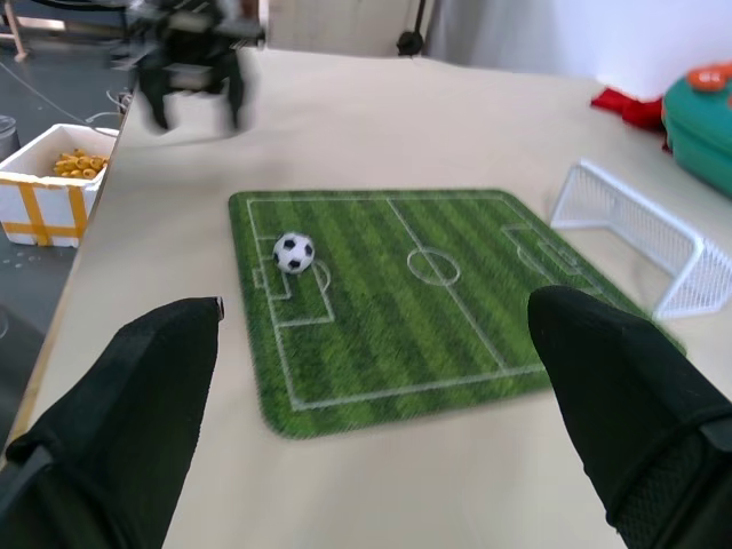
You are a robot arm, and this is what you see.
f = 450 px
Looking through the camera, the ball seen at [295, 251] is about 25 centimeters away.
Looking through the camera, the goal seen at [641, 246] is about 35 centimeters away.
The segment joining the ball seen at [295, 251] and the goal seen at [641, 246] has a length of 27 centimeters.
